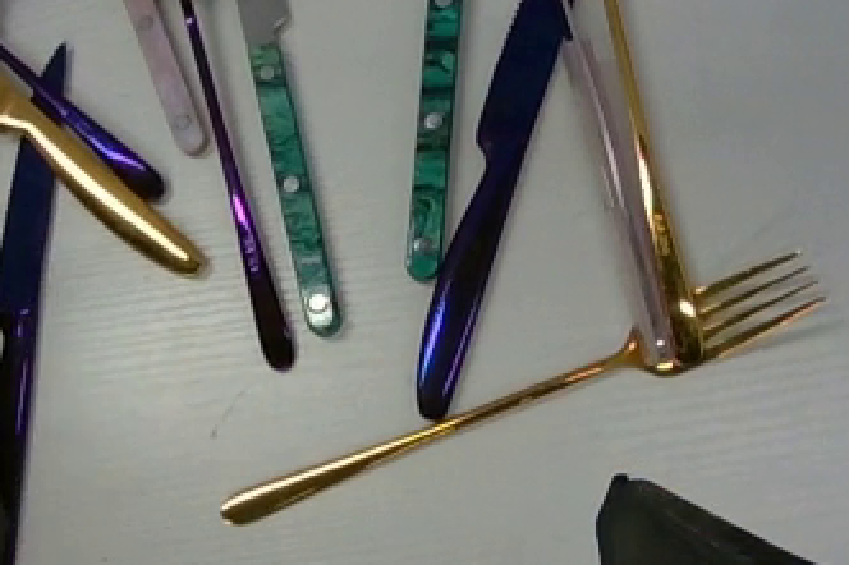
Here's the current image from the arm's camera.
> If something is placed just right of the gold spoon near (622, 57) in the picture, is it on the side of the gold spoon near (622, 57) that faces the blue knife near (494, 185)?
no
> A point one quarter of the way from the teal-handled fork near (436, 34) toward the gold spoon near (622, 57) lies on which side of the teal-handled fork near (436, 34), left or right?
right
